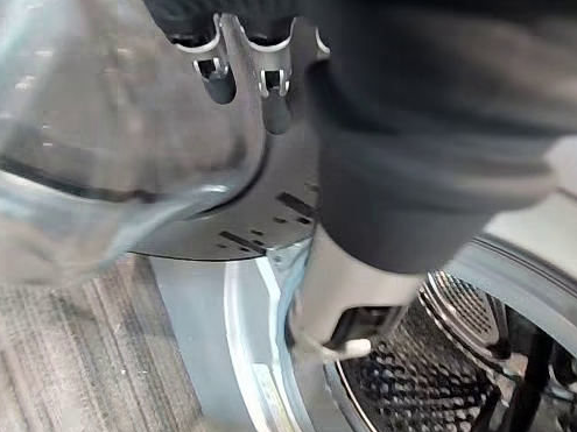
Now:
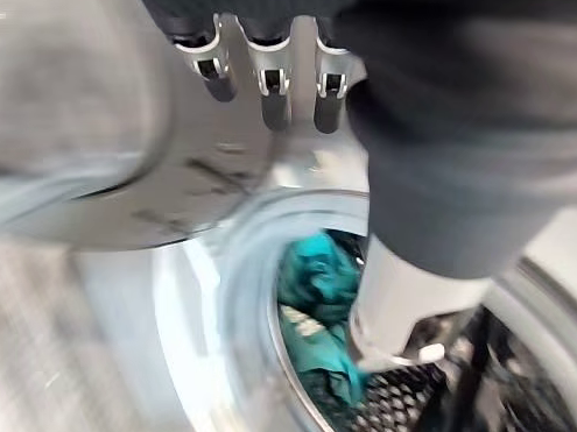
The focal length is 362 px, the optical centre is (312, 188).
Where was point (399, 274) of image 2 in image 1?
on the gripper
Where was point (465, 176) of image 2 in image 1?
on the gripper
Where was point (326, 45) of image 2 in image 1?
on the gripper
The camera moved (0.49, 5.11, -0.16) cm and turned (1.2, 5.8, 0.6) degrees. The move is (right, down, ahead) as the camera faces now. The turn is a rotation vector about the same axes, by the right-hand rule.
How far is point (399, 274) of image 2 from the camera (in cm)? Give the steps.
Same point in image 1: it moves with the camera, so can't triangulate
Estimated depth: about 10.2 cm
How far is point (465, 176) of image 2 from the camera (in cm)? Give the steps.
Same point in image 1: it moves with the camera, so can't triangulate
Estimated depth: about 7.1 cm
